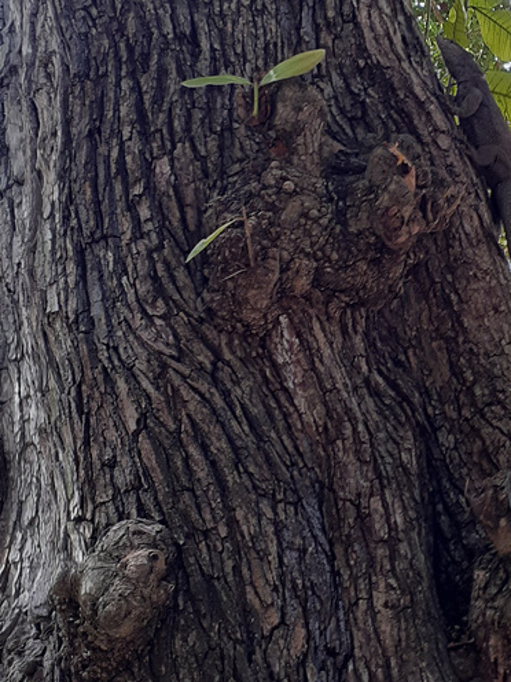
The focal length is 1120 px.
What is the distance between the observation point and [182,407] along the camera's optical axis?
1525mm

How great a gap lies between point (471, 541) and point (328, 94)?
68cm

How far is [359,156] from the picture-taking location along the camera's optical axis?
1.59m

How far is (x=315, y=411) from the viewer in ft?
5.10

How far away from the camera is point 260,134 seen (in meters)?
1.60

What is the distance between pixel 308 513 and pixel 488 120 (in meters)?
0.88

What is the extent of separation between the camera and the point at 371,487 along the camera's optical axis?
1.54 metres

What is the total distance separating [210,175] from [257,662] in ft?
2.15

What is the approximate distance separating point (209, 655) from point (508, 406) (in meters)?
0.54

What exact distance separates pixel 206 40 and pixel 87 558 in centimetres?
76

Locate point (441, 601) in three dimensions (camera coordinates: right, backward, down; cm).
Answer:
(26, -157, 36)

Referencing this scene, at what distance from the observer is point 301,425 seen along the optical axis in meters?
1.55

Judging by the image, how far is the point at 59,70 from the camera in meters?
1.70

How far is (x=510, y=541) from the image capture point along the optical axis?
1468 millimetres

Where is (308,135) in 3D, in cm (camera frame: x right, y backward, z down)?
(8, -158, -29)

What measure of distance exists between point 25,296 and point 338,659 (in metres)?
0.68

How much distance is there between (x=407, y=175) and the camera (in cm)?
153

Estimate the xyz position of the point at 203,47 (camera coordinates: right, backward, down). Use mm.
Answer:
(-77, -1659, -438)
